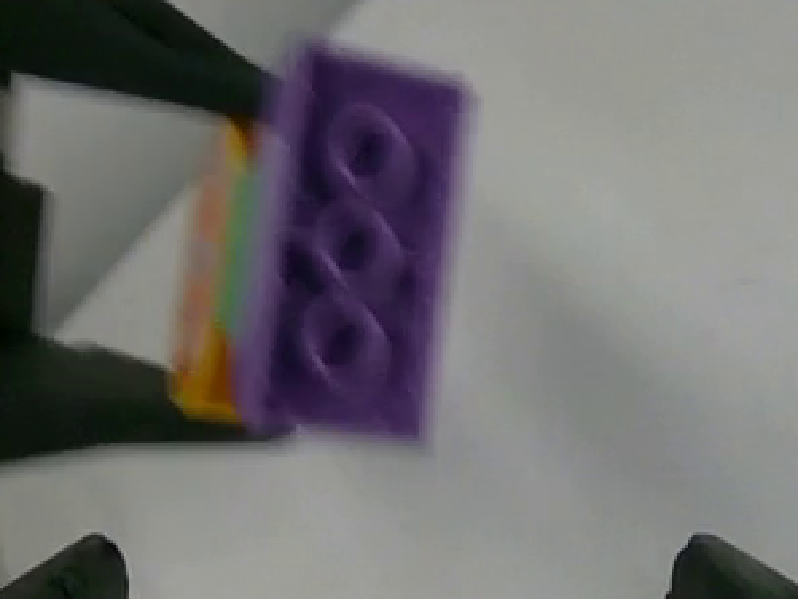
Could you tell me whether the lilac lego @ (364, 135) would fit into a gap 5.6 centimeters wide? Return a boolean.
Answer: true
